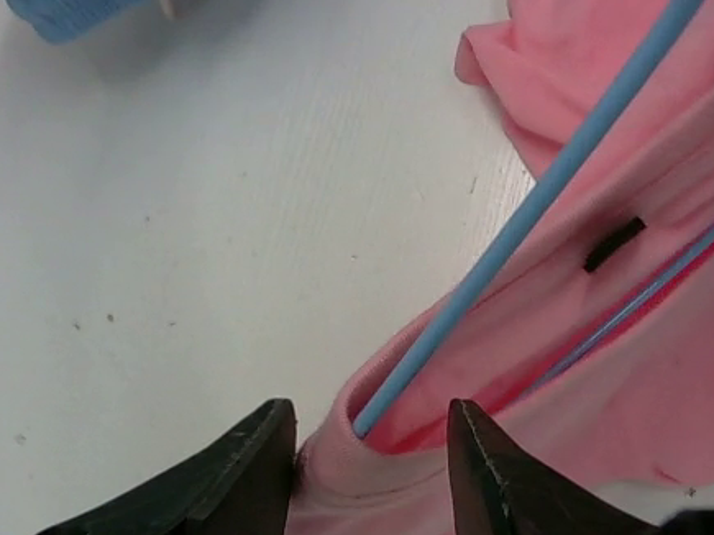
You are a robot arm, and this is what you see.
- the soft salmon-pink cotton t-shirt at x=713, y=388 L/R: right
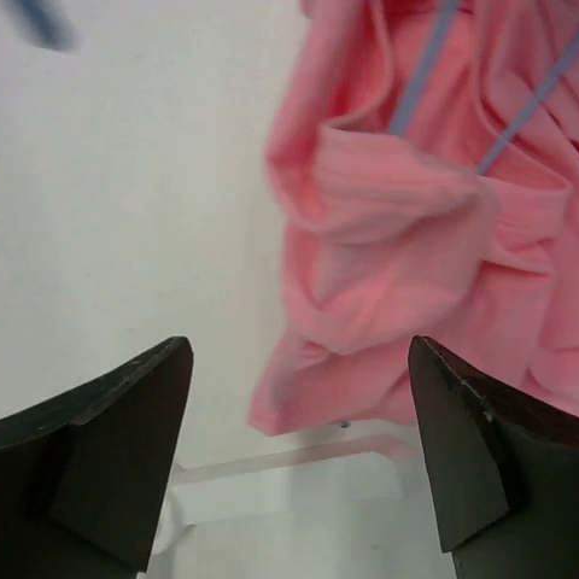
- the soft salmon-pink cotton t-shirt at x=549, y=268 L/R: right
